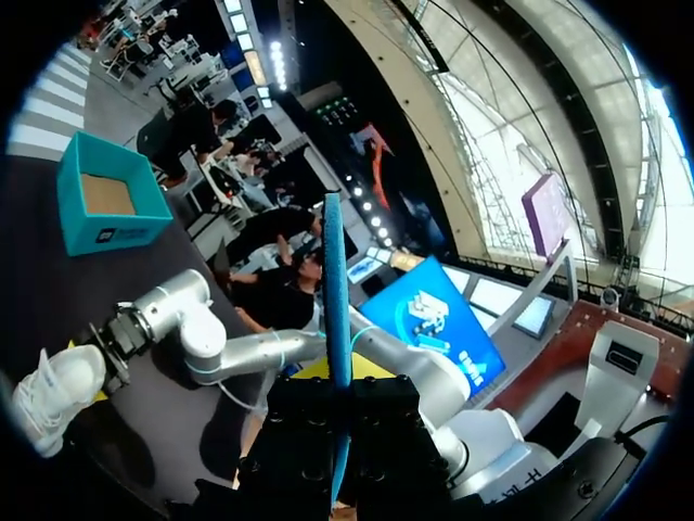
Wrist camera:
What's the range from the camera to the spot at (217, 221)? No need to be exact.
2.3 metres.
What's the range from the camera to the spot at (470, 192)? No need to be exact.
5.1 metres.
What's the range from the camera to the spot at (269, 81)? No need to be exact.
4.4 metres.
